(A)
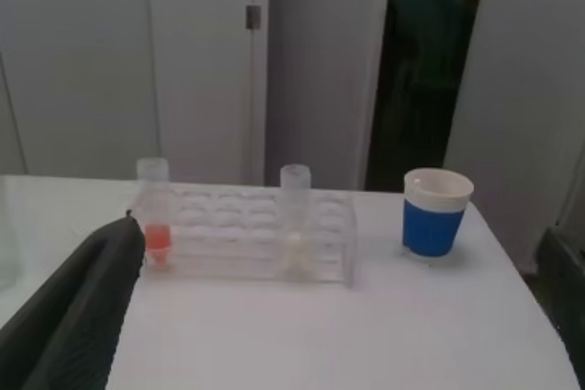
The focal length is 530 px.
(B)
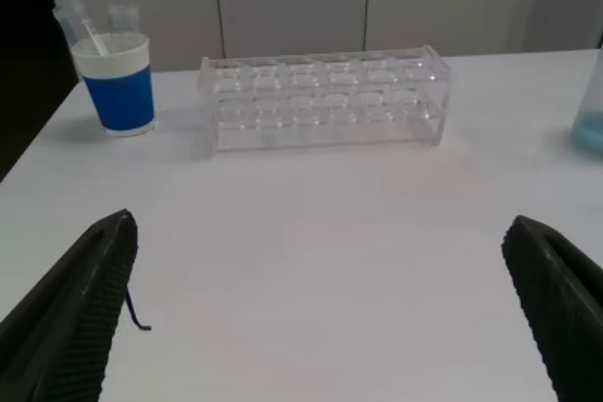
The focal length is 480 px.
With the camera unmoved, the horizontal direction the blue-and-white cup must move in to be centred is right.
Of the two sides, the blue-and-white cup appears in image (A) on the right.
